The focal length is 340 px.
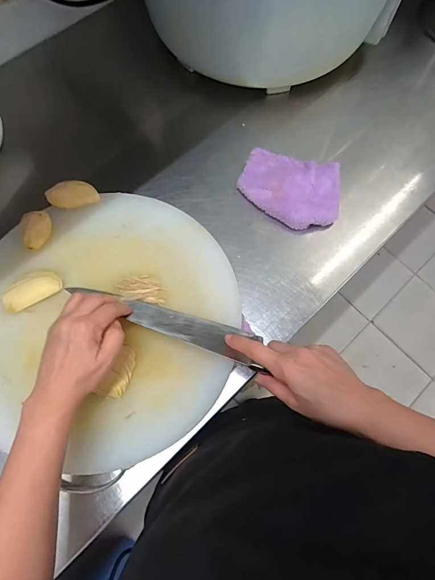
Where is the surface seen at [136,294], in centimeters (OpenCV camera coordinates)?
(-10.7, 0.6, 44.7)

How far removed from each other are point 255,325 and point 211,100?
47.0 cm

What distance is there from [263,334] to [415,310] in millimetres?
1112

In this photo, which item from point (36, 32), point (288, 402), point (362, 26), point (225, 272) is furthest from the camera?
point (36, 32)

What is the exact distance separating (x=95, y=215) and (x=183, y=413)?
0.991 feet

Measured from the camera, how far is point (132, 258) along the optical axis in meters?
0.48

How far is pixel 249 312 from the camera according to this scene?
0.47m

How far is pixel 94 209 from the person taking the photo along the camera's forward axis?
1.615ft

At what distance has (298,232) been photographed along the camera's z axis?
50.6cm

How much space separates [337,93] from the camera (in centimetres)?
59.7

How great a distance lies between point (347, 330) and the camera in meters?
1.29

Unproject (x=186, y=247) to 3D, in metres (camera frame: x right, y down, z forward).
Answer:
(-0.044, -0.060, 0.482)

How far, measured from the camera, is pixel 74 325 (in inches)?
13.61

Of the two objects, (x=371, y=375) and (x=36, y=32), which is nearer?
(x=36, y=32)

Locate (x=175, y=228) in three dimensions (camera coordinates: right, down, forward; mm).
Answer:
(-60, -89, 488)

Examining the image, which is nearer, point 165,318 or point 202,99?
point 165,318

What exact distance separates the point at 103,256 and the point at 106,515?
1.051 ft

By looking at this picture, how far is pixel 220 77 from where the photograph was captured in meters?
0.58

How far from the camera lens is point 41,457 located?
305 mm

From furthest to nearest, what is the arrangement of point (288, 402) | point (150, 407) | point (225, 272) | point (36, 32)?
1. point (36, 32)
2. point (225, 272)
3. point (150, 407)
4. point (288, 402)

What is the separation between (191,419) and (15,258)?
0.32 m

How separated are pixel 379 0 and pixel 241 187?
1.101 ft

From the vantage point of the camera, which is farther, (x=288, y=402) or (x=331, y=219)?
(x=331, y=219)
